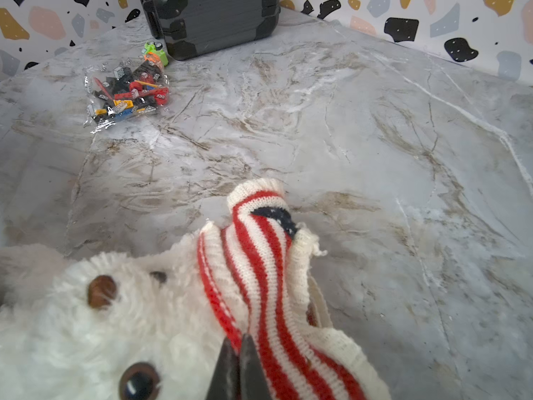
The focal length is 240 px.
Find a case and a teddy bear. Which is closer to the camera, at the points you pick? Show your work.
Case: pixel (199, 27), depth ≈ 40.2 cm
Teddy bear: pixel (92, 344), depth ≈ 10.7 cm
Compare the depths: 10.7 < 40.2
Closer: teddy bear
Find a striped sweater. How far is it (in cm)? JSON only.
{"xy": [273, 247], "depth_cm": 13.2}
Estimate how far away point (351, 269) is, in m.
0.22
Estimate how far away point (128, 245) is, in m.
0.26
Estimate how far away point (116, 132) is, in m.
0.35
